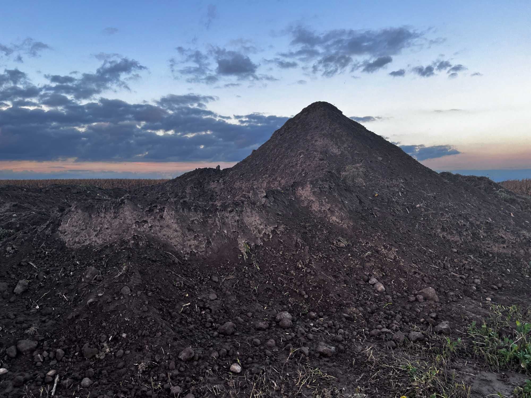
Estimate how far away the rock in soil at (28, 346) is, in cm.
364.6
